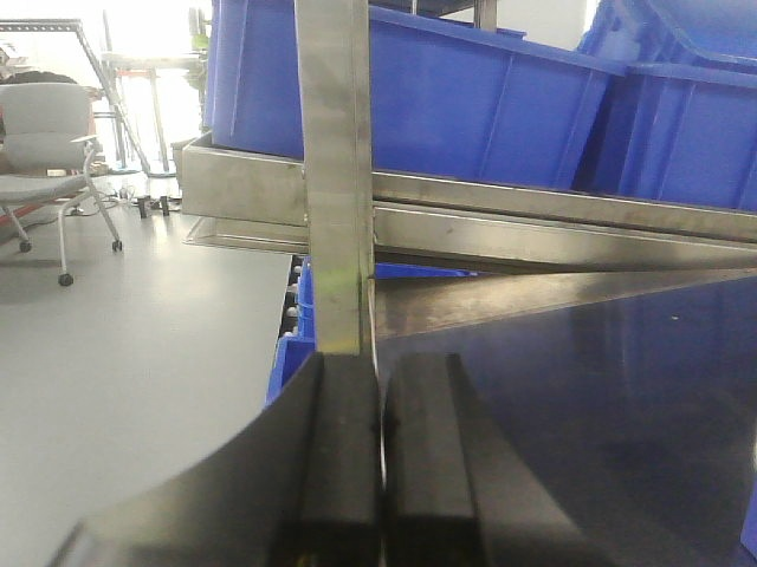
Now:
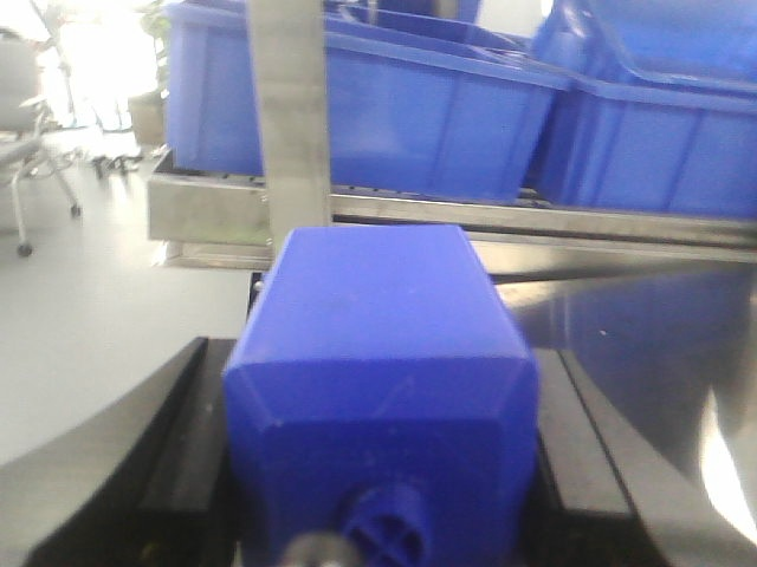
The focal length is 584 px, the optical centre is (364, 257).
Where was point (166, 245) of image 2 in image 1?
[200, 222]
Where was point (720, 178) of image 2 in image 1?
out of view
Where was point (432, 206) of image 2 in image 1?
[479, 189]
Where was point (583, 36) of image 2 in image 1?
[638, 25]
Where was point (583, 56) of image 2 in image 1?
[638, 45]
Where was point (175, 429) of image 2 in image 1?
on the gripper
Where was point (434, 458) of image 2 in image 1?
out of view
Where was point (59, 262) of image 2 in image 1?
[98, 292]
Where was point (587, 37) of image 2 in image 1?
[641, 25]
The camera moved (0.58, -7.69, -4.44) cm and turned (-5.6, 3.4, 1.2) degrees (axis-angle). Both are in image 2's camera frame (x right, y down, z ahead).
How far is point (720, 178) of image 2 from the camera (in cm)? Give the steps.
Match in image 1: out of view, so can't triangulate
Estimated depth ≈ 73.2 cm
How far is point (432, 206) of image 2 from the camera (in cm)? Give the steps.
Match in image 1: (479, 189)
Lens distortion: small
With the camera's turn undone = (479, 189) rotated by (5.6, -3.4, -1.2) degrees = (443, 129)
Disparity in y = 129 - 206 = -77 px
Pixels from centre = 129 - 257 = -128 px
Depth = (focal length · move down - pixels from centre · move ahead) / disparity = (584 · (-7.69) - (-128) · (-4.44)) / (-77) = (-4490.96 - 568.32) / (-77) = -5059.28 / (-77) = 65.7 cm
